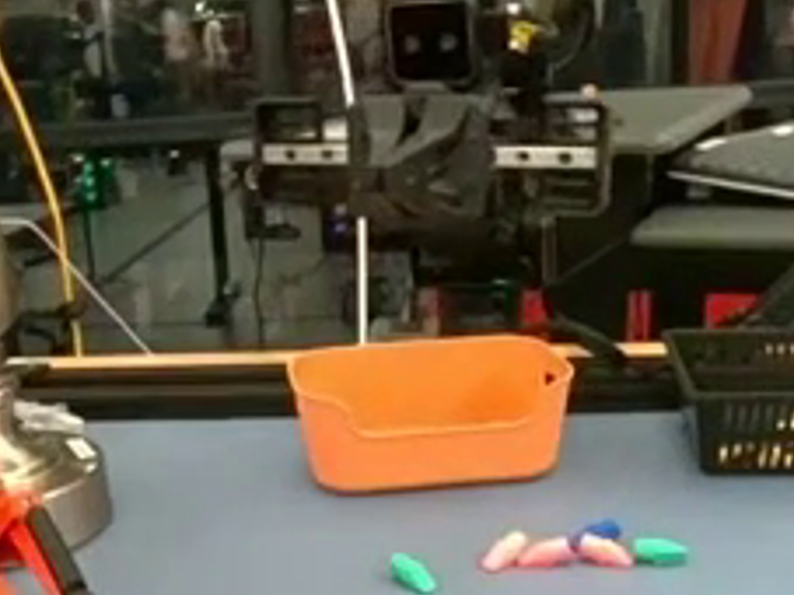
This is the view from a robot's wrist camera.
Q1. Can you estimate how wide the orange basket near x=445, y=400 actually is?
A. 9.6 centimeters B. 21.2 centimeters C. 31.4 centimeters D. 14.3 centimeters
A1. D. 14.3 centimeters

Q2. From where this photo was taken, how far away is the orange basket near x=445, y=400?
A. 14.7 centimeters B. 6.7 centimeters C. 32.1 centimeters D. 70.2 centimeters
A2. D. 70.2 centimeters

